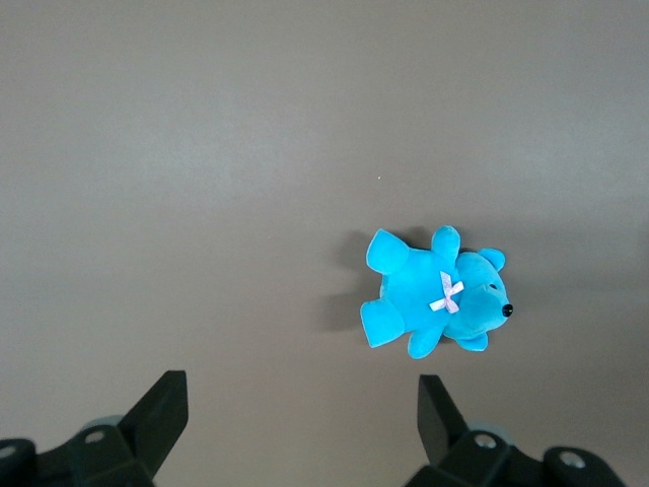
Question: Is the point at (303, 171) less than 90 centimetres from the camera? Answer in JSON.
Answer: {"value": true}

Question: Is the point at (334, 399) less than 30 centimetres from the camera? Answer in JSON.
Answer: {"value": false}

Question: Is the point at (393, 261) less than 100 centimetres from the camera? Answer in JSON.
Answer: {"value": true}

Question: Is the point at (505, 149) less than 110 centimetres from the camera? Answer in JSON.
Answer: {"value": true}

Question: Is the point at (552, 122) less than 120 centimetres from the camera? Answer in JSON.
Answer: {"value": true}

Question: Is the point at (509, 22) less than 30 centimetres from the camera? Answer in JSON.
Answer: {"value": false}

